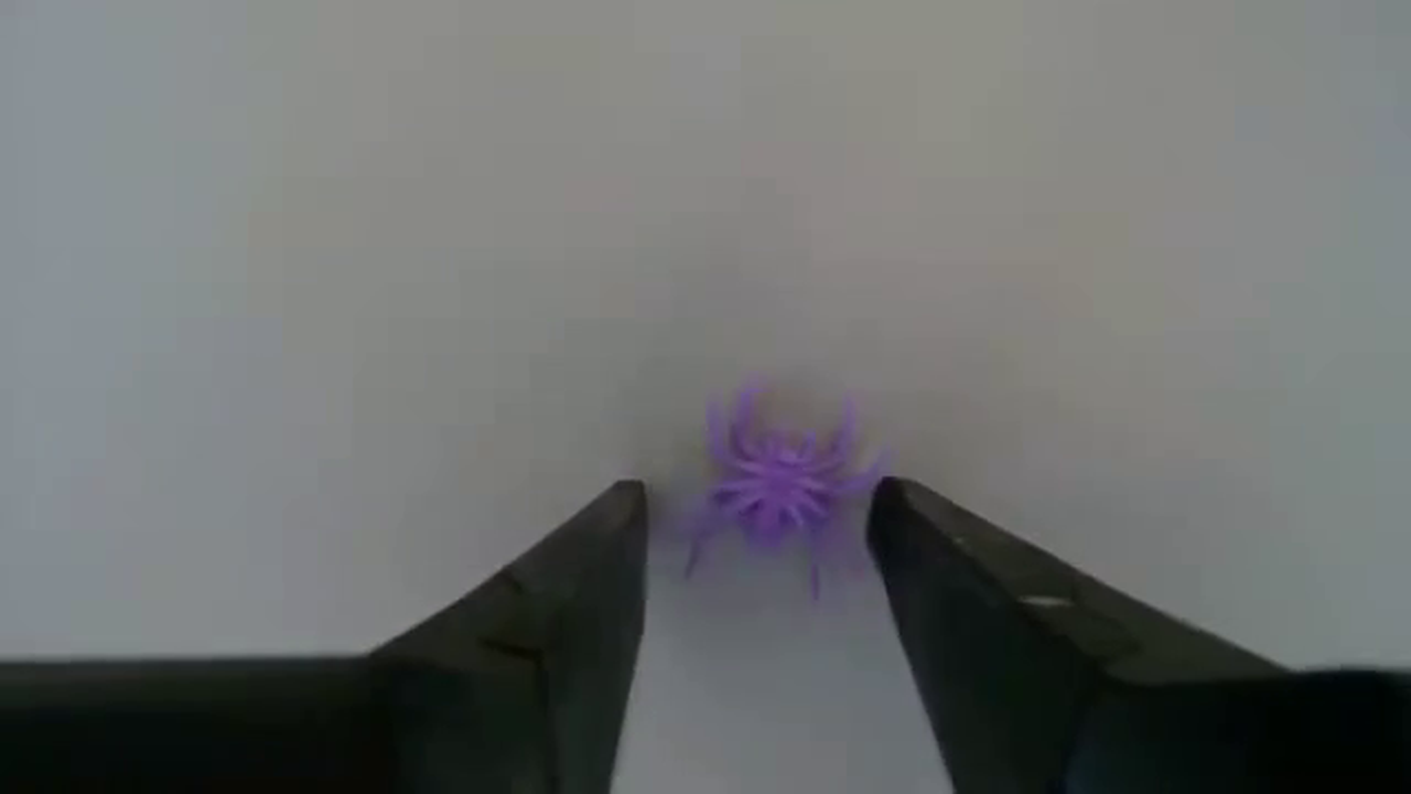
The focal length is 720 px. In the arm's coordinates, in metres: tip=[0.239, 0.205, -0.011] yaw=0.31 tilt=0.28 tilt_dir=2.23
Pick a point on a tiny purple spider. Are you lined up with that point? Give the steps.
Tiny purple spider: pixel (785, 484)
Going straight down, the gripper lands at: (772, 519)
Error right in the image ≈ 0.002 m
Error up in the image ≈ 0.006 m
Image right, in the arm's axes = (cos(yaw), sin(yaw)) = (cos(0.31), sin(0.31)) = (0.952, 0.305)
Image up, in the arm's axes = (-sin(yaw), cos(yaw)) = (-0.305, 0.952)
Move = error right * image right + error up * image up = 0.002 * (0.952, 0.305) + 0.006 * (-0.305, 0.952) = (0.000, 0.006) m
New position = tip + move = (0.239, 0.205) + (0.000, 0.006) = (0.239, 0.211) m
Distance to move = sqrt(0.000^2 + 0.006^2) = 0.006 m
Lined up (within 0.02 m)? 0.006 < 0.02, so yes
